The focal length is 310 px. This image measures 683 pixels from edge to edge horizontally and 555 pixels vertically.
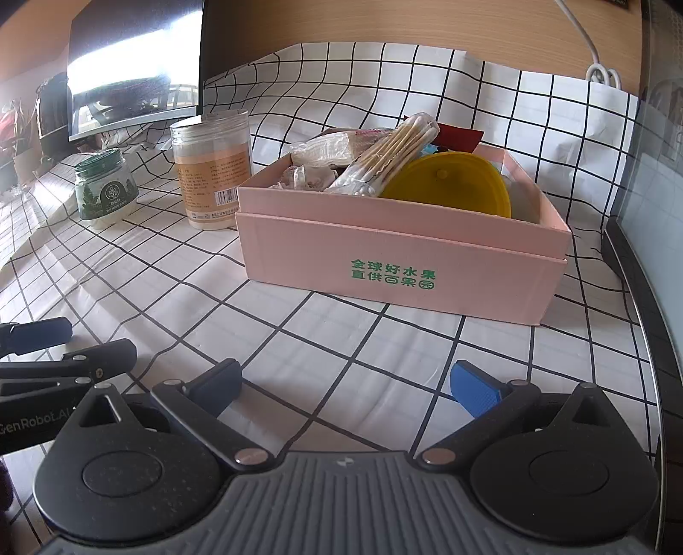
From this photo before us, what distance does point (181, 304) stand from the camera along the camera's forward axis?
0.184m

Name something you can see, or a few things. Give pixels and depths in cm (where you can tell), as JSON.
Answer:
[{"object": "red pack", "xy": [461, 137]}, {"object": "green-lidded jar", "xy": [105, 188], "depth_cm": 25.8}, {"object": "tan label", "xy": [211, 167], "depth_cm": 22.4}, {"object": "pink box", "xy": [397, 261], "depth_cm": 16.3}, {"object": "monitor", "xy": [132, 68], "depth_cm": 37.9}]

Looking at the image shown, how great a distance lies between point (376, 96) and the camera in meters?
0.357

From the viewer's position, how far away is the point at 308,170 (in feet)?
0.675

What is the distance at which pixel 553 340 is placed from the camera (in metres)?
0.161

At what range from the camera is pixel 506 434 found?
6.4cm

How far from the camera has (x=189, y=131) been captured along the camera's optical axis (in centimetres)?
20.6

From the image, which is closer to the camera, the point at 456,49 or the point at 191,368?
the point at 191,368

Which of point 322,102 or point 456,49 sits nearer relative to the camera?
point 456,49

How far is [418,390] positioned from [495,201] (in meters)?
0.123

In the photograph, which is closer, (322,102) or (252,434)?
(252,434)

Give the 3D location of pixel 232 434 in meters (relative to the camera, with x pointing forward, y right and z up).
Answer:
(0.063, -0.025, -0.033)

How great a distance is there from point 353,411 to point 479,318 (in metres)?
0.095

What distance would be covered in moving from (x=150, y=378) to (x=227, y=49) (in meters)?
0.563

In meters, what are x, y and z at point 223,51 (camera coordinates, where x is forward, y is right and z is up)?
(0.426, -0.219, 0.427)

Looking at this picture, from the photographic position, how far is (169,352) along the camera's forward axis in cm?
15.3

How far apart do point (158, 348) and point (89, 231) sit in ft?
0.822

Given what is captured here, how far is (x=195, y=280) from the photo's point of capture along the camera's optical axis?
202mm
